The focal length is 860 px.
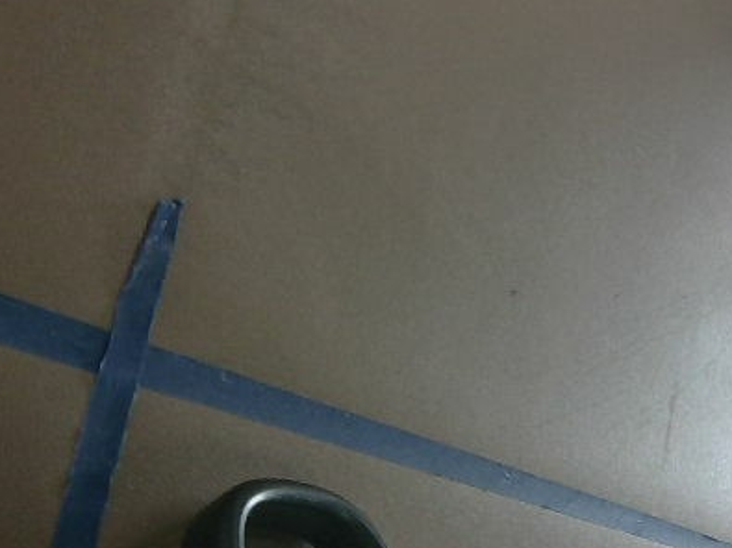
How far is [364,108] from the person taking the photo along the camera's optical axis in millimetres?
258

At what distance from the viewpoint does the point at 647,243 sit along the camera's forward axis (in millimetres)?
370

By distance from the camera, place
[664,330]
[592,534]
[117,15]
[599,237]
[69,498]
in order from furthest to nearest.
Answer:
[664,330]
[599,237]
[592,534]
[117,15]
[69,498]

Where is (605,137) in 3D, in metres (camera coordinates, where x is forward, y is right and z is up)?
(0.355, 0.099, 0.057)

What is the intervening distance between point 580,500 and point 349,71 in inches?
6.85

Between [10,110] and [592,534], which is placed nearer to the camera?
[10,110]

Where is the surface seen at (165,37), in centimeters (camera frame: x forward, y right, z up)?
(21.4, -4.7, 5.6)

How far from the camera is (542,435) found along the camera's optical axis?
297 millimetres

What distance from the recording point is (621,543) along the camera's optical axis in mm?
325

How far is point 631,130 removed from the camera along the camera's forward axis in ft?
1.219

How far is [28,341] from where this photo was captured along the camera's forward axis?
180 mm

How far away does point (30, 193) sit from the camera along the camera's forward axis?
0.609 feet

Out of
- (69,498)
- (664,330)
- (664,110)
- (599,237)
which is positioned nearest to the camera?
(69,498)

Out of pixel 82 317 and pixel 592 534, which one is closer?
pixel 82 317

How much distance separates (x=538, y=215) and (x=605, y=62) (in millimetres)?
92

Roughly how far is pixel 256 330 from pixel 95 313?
4.2 centimetres

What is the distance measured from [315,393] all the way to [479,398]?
69 mm

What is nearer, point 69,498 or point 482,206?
point 69,498

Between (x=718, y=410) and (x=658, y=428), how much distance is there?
6.2 cm

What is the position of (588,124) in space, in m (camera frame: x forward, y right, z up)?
(0.347, 0.090, 0.060)

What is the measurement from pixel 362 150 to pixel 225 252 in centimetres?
6.0

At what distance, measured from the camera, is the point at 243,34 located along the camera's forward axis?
23.1 cm

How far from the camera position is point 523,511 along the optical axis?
0.285 meters
